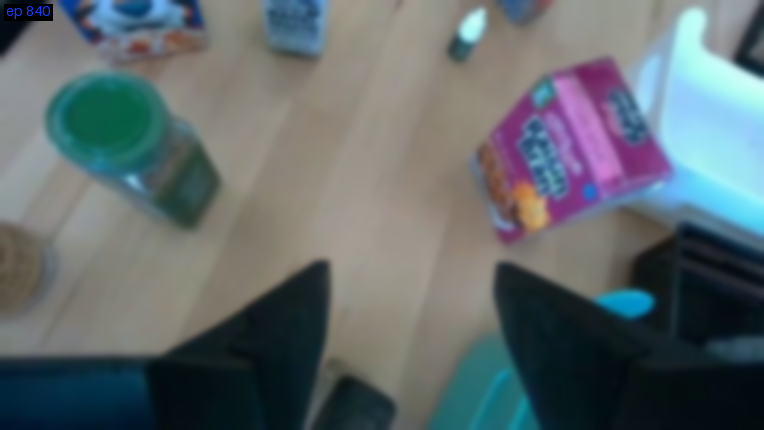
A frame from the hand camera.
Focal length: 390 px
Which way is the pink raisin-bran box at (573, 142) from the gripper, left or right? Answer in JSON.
{"value": "right"}
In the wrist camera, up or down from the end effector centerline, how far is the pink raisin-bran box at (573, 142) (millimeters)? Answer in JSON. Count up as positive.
{"up_mm": 22}
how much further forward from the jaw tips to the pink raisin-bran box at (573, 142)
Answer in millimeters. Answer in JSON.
{"value_mm": 95}
